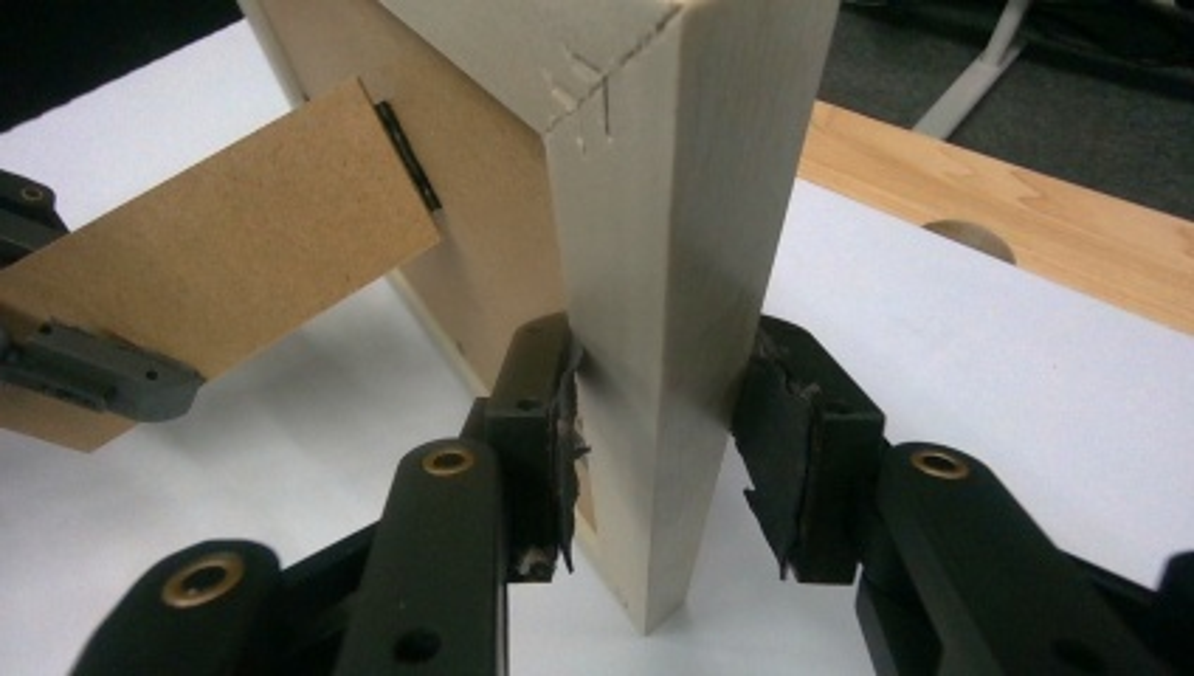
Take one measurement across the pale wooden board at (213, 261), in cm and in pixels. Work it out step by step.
Real span ≈ 5.5 cm
Endpoints: (169, 180), (261, 348)
Span in pixels = sqrt((261 - 169)^2 + (348 - 180)^2) = 192 px
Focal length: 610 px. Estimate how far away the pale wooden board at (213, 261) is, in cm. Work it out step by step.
Depth = focal length * real span / span in pixels = 610 * 5.5 / 192 = 17.5 cm
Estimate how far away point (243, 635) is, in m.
0.05
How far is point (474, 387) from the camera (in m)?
0.26
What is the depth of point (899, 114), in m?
1.34
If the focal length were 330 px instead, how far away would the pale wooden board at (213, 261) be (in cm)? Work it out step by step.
Depth = focal length * real span / span in pixels = 330 * 5.5 / 192 = 9.5 cm
